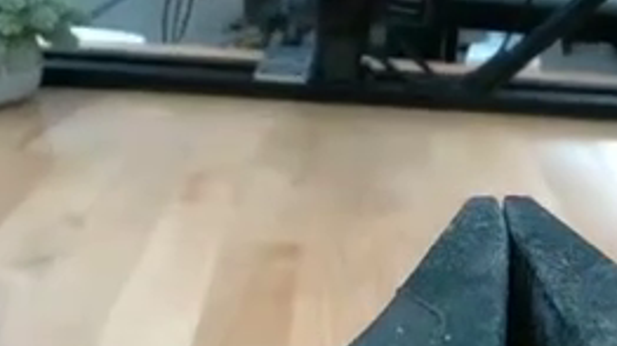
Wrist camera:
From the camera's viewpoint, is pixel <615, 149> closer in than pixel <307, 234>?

No

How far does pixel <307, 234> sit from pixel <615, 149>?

Close to 33cm.

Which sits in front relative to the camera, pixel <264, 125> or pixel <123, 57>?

Should be pixel <264, 125>.

